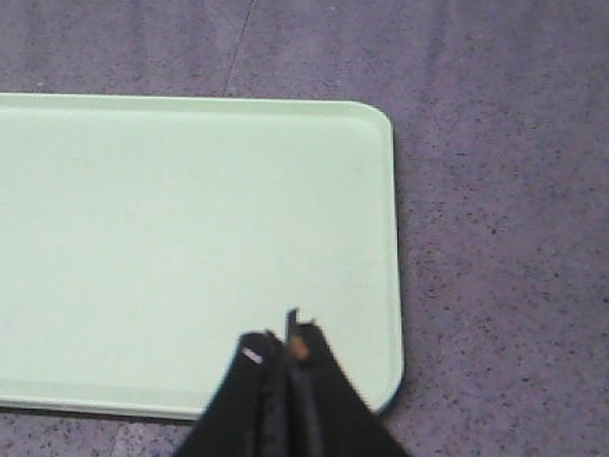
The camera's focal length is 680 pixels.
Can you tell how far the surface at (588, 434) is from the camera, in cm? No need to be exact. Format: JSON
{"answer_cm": 31}

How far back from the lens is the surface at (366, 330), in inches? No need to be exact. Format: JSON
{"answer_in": 14}

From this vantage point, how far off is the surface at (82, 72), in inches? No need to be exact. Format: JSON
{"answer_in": 22}

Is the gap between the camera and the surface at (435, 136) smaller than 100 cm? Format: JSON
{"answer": true}

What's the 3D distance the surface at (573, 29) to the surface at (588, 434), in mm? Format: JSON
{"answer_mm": 403}

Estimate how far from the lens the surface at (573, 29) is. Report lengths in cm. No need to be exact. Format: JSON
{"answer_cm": 60}

